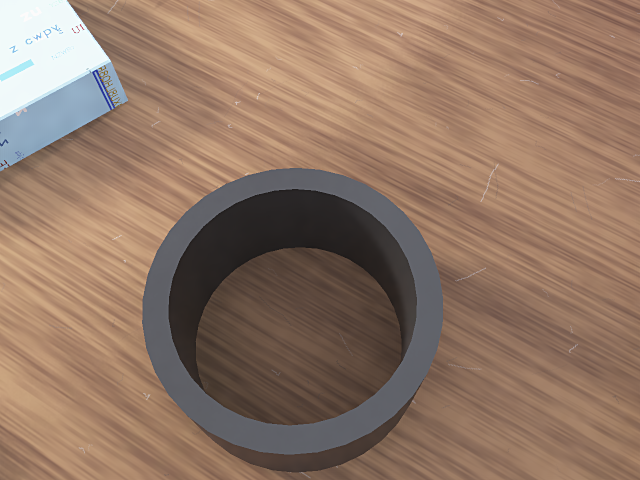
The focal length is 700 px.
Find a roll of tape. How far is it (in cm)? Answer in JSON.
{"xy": [262, 229], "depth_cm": 25.3}
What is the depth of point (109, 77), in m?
0.28
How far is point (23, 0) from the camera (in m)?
0.29
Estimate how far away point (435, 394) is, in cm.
24.9
